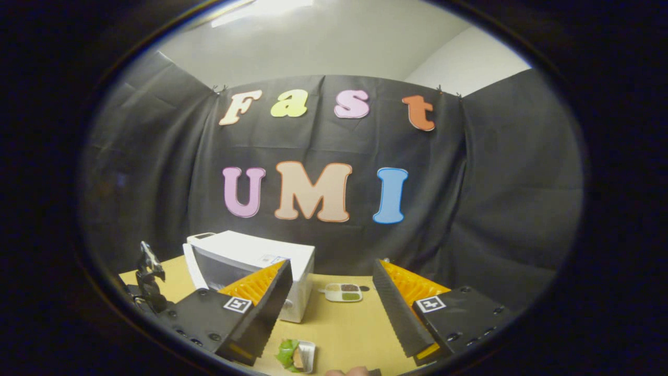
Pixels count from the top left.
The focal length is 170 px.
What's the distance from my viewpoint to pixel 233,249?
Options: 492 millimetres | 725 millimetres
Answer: 492 millimetres
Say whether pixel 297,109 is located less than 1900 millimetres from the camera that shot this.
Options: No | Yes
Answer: Yes
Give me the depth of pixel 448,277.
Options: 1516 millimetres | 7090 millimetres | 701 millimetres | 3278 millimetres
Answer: 701 millimetres
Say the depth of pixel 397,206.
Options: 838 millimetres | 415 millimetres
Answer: 838 millimetres
